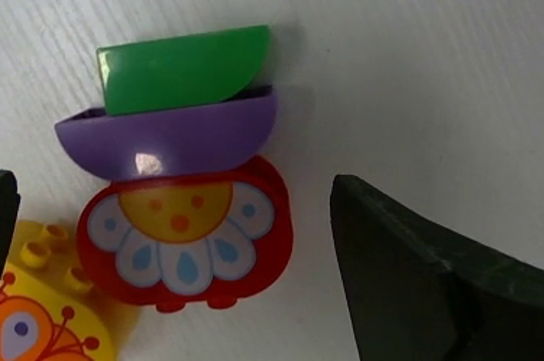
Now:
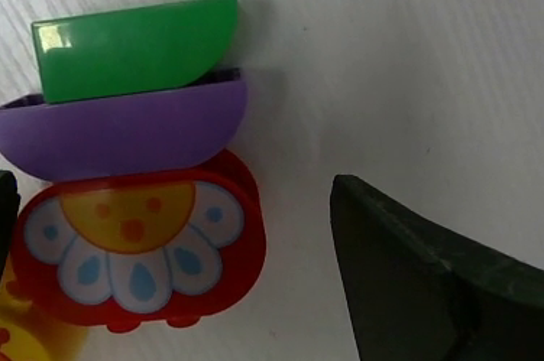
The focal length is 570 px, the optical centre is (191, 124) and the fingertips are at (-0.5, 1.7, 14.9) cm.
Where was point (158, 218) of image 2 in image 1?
[201, 213]
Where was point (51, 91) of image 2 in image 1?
[111, 106]
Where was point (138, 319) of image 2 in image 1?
[183, 301]
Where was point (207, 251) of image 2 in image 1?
[243, 242]
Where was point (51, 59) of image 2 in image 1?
[111, 80]
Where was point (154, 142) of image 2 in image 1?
[197, 148]
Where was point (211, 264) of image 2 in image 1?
[246, 254]
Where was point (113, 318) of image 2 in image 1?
[162, 299]
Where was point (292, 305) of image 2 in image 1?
[319, 294]
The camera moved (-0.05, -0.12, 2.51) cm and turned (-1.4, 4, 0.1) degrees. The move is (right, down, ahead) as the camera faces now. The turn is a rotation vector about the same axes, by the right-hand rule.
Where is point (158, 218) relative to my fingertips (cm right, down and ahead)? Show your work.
In image 1: (201, 213)
Lens distortion: small
Without the rotation = (201, 213) rotated by (1.4, -4, -0.1) degrees = (161, 199)
Parallax in y = 199 - 218 = -19 px
Pixels from centre = 199 - 124 = 75 px
Depth = (focal length * move down - pixels from centre * move ahead) / parallax = (570 * (-0.12) - 75 * 2.51) / (-19) = (-68.4 - 188.25) / (-19) = -256.65 / (-19) = 13.5 cm
Right of the camera = (x - centre x) * depth / focal length = (158 - 191) * 13.5 / 570 = -0.8 cm
Down from the camera = (y - centre y) * depth / focal length = (218 - 124) * 13.5 / 570 = 2.2 cm
From the fingertips = (right, down, depth) - fingertips = (-0.8, 2.2, 13.5) - (-0.5, 1.7, 14.9) = (-0.3, 0.5, -1.4) cm
If I closed now, would that point be between the fingertips? yes
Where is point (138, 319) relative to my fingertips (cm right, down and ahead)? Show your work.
In image 1: (183, 301)
Lens distortion: small
Without the rotation = (183, 301) rotated by (1.4, -4, -0.1) degrees = (144, 286)
Parallax in y = 286 - 319 = -33 px
Pixels from centre = 286 - 124 = 162 px
Depth = (focal length * move down - pixels from centre * move ahead) / parallax = (570 * (-0.12) - 162 * 2.51) / (-33) = (-68.4 - 406.62) / (-33) = -475.02 / (-33) = 14.4 cm
Right of the camera = (x - centre x) * depth / focal length = (138 - 191) * 14.4 / 570 = -1.3 cm
Down from the camera = (y - centre y) * depth / focal length = (319 - 124) * 14.4 / 570 = 4.9 cm
From the fingertips = (right, down, depth) - fingertips = (-1.3, 4.9, 14.4) - (-0.5, 1.7, 14.9) = (-0.8, 3.2, -0.5) cm
If I closed now, would that point be between the fingertips? maybe
